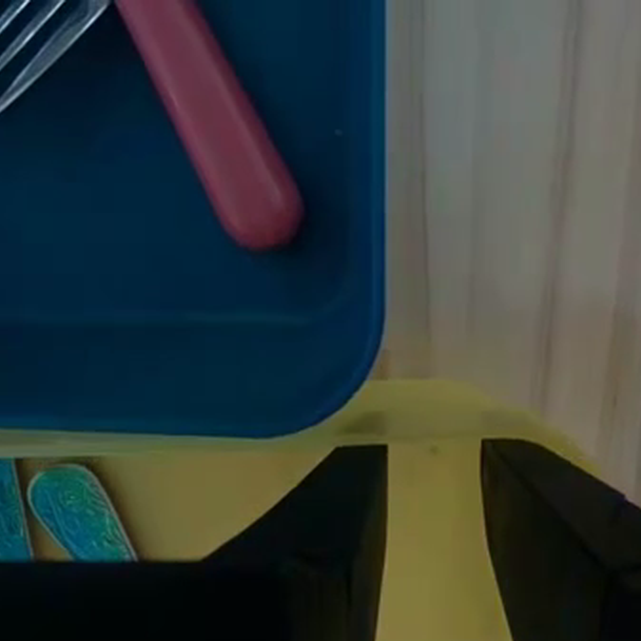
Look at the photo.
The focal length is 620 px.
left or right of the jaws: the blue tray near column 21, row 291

left

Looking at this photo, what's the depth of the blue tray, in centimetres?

15

